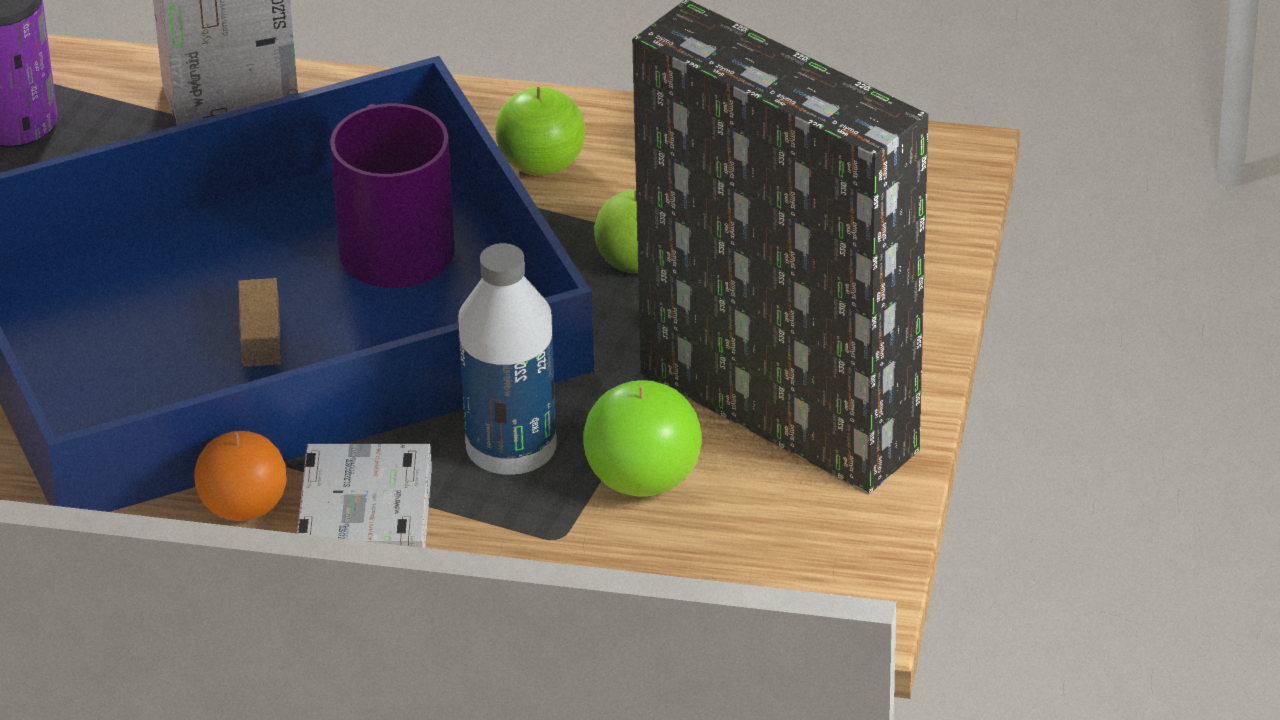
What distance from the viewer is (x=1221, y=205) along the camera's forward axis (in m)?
4.79

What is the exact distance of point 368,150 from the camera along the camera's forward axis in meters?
3.50

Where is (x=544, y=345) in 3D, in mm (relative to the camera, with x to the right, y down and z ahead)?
(-66, -10, 3275)

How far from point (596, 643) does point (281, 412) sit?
44.7cm

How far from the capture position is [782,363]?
10.814 feet

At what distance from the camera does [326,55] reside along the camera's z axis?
197.26 inches

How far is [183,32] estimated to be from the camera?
11.734 feet

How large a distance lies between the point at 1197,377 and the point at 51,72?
1.41 metres

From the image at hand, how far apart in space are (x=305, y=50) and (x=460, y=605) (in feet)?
6.99

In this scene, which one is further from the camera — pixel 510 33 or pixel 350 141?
pixel 510 33

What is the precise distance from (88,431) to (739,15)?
189.6 centimetres

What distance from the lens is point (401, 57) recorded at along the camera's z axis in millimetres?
5005

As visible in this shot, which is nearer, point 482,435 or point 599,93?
point 482,435

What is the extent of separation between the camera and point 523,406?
3.29 m

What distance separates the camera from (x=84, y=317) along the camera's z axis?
11.371 ft

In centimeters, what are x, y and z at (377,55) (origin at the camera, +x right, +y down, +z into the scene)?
(-27.5, -31.9, 500.9)

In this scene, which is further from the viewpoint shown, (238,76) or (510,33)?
(510,33)
